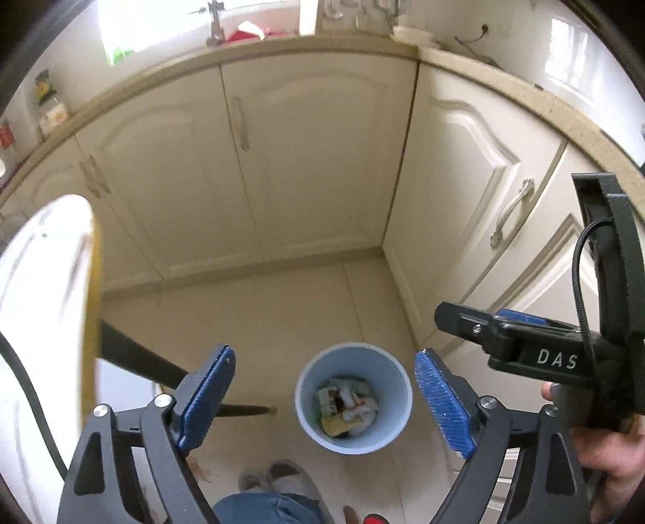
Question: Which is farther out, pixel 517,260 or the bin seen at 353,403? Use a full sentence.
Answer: Depth comparison of pixel 517,260 and the bin seen at 353,403: the farther is the bin seen at 353,403.

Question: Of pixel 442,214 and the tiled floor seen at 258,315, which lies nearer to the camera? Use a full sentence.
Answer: Looking at pixel 442,214 and the tiled floor seen at 258,315, the camera sits closer to pixel 442,214.

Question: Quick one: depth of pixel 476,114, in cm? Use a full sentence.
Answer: Pixel 476,114 has a depth from the camera of 35.9 cm.

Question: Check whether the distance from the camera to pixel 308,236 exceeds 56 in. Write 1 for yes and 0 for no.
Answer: 0

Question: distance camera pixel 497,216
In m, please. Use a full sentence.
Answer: In camera coordinates, pixel 497,216 has a depth of 0.401 m.

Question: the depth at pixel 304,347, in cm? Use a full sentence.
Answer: The estimated depth of pixel 304,347 from the camera is 86.2 cm.

